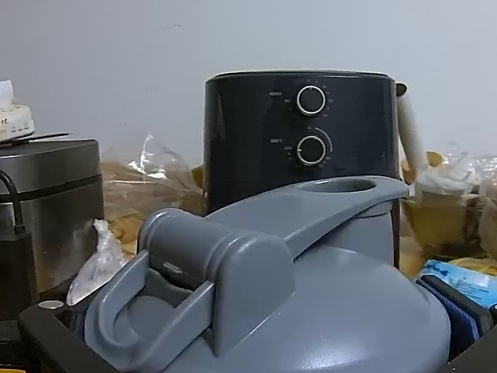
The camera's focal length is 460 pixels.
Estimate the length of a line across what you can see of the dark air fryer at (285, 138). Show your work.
Real size ≈ 24.3 cm
Edges: (205, 143), (396, 133)
Size in pixels = √((396 - 205)² + (143 - 133)²) = 191 px
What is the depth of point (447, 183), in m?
0.658
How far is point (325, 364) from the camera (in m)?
0.086
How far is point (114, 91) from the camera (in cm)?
94.2
